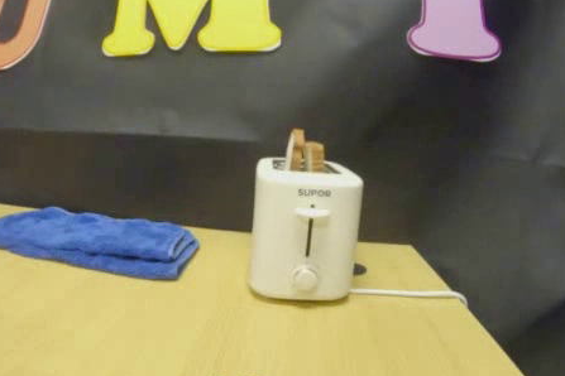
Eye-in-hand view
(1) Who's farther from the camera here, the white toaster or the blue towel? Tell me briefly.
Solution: The blue towel is deeper.
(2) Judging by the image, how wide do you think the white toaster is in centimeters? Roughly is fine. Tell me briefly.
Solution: About 12 cm across.
